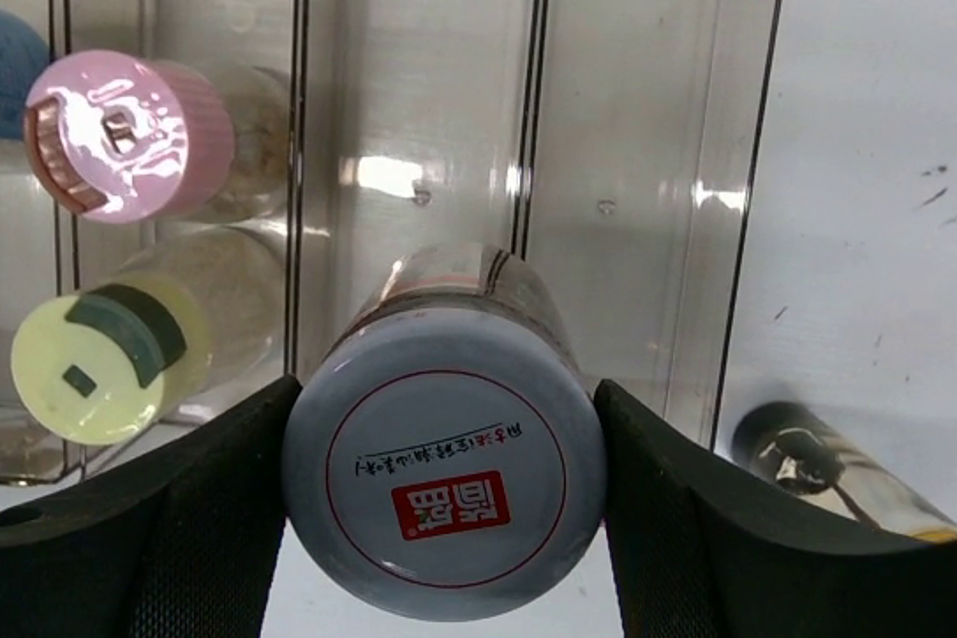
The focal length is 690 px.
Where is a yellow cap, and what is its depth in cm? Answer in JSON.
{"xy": [103, 360], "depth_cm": 19.9}
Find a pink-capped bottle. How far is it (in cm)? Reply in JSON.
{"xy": [134, 140], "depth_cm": 18.5}
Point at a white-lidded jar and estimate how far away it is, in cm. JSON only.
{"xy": [445, 462], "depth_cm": 12.3}
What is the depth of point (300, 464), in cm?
12.6
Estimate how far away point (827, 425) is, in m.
0.316
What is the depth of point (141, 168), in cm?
18.7
